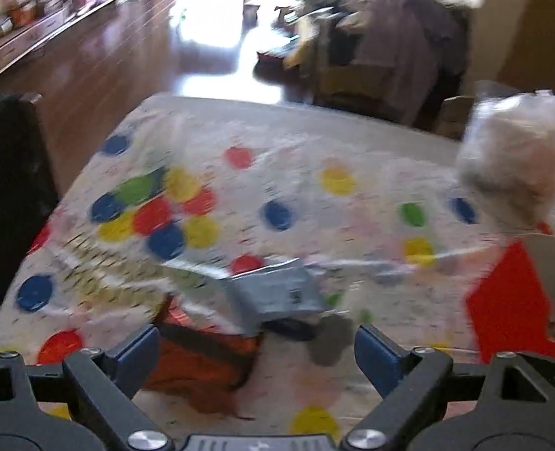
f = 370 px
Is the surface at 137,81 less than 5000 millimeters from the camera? Yep
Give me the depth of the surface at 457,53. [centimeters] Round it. From where the picture was taken, the surface at 457,53 is about 165 centimeters away.
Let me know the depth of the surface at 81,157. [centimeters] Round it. Along the camera's viewing axis, the surface at 81,157 is 164 centimeters out.
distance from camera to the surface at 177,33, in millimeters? The surface at 177,33 has a depth from the camera of 2980 millimeters.
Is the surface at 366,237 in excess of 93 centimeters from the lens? Nope
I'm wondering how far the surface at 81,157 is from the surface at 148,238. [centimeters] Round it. The straight-line distance between the surface at 148,238 and the surface at 81,157 is 156 centimeters.
